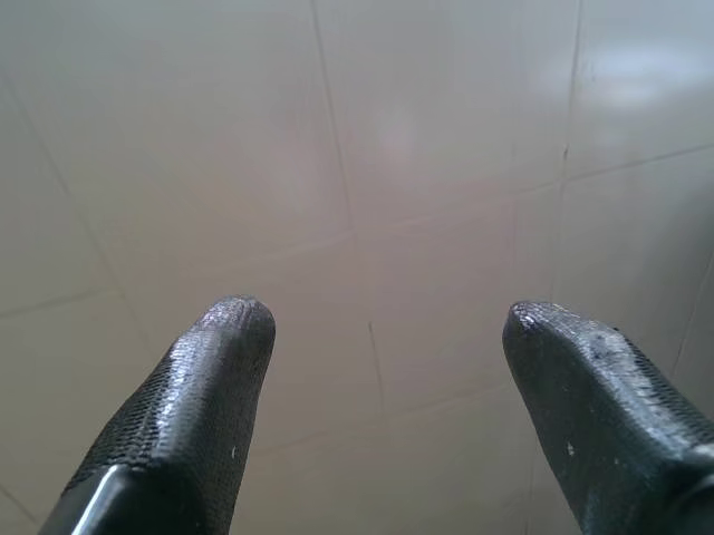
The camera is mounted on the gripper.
1. How far back from the lens is the spot at pixel (341, 251)?
around 40.3cm
2. Estimate the real-world distance between the spot at pixel (468, 258) and the spot at pixel (567, 328).
around 36.5cm
3. Need depth of the spot at pixel (533, 407) from the camera.
around 9.1cm
